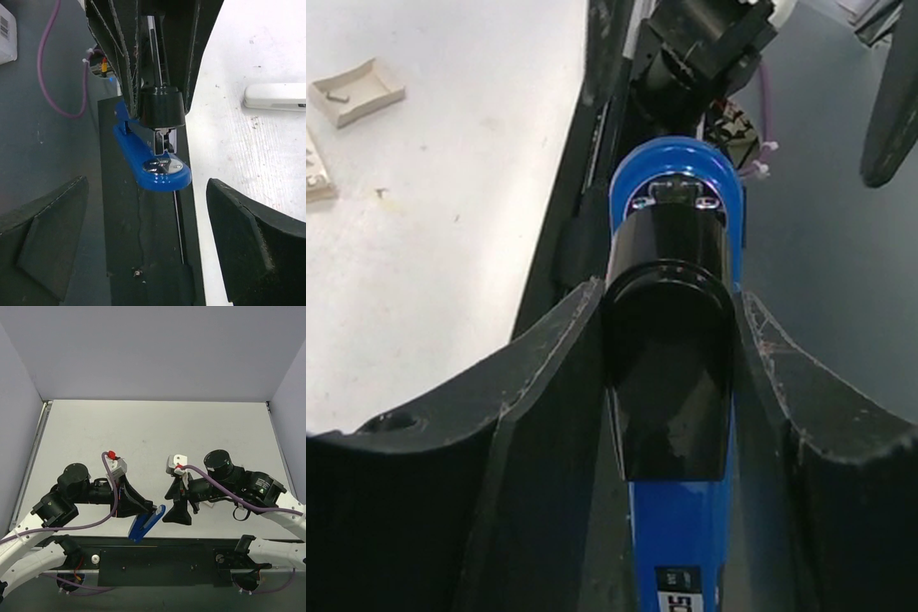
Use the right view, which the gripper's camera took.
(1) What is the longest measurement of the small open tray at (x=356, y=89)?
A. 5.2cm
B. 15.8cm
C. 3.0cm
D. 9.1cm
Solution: A.
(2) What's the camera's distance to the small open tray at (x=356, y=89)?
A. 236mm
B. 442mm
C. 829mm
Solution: B.
